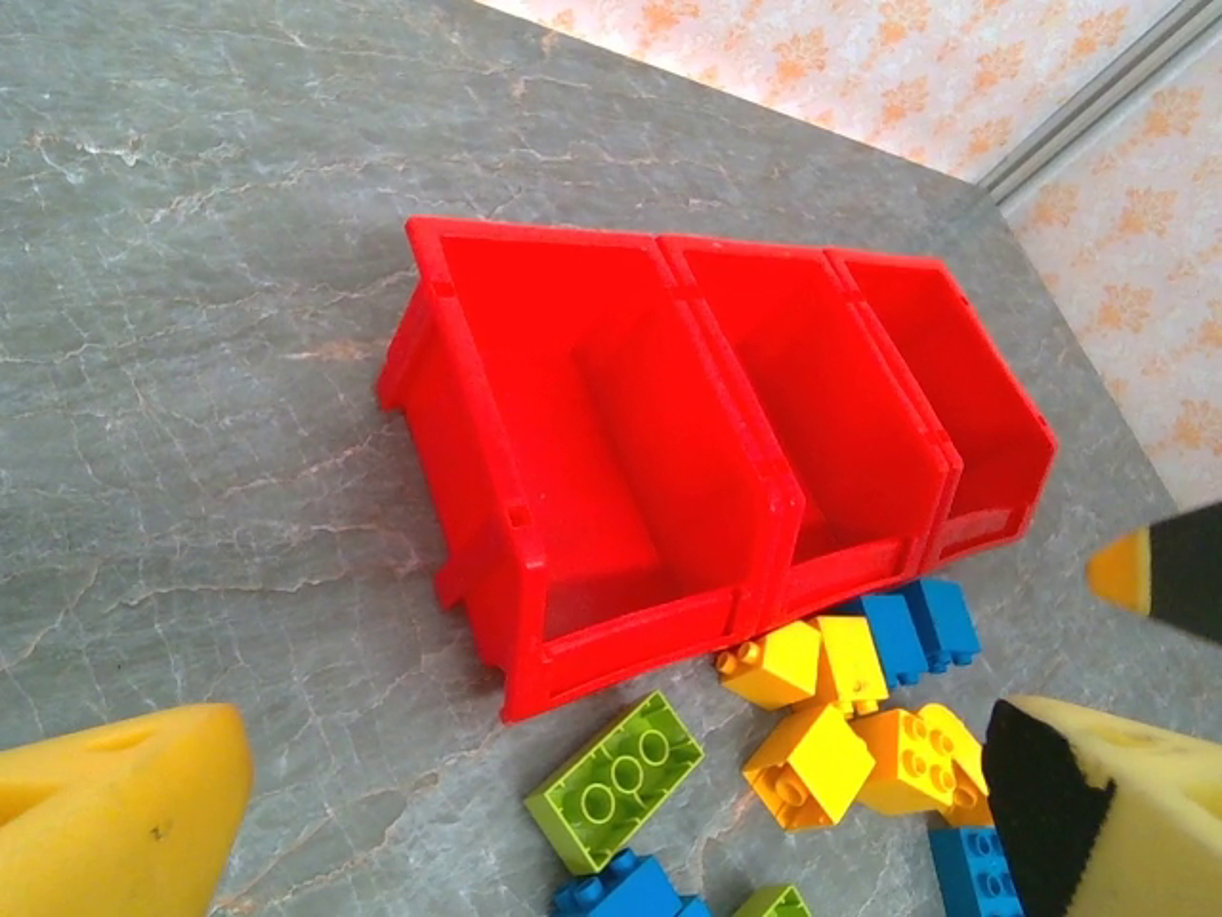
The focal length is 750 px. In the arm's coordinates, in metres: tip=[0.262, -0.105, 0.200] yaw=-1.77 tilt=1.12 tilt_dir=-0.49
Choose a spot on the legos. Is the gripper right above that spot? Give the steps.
Legos: at (841, 734)
Spot straight below the gripper: (308, 870)
Offset right in the picture: about 0.200 m
Offset up in the picture: about 0.058 m
Picture right, in the arm's axes = (cos(yaw), sin(yaw)) = (cos(-1.77), sin(-1.77)) = (-0.198, -0.980)
Picture up, in the arm's axes = (-sin(yaw), cos(yaw)) = (0.980, -0.198)
Move = offset right * picture right + offset up * picture up = 0.200 * (-0.198, -0.980) + 0.058 * (0.980, -0.198) = (0.017, -0.207) m
Goal = tip + move = (0.262, -0.105) + (0.017, -0.207) = (0.279, -0.312) m
Length of the move = sqrt(0.017^2 + (-0.207)^2) = 0.208 m
Lined up (within 0.02 m)? 0.208 >= 0.02, so no
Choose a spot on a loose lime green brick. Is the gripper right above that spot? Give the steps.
Loose lime green brick: at (615, 780)
Spot straight below the gripper: (308, 870)
Offset right in the picture: about 0.102 m
Offset up in the picture: about 0.034 m
Picture right, in the arm's axes = (cos(yaw), sin(yaw)) = (cos(-1.77), sin(-1.77)) = (-0.198, -0.980)
Picture up, in the arm's axes = (-sin(yaw), cos(yaw)) = (0.980, -0.198)
Move = offset right * picture right + offset up * picture up = 0.102 * (-0.198, -0.980) + 0.034 * (0.980, -0.198) = (0.013, -0.107) m
Goal = tip + move = (0.262, -0.105) + (0.013, -0.107) = (0.275, -0.212) m
Length of the move = sqrt(0.013^2 + (-0.107)^2) = 0.108 m
Lined up (within 0.02 m)? 0.108 >= 0.02, so no
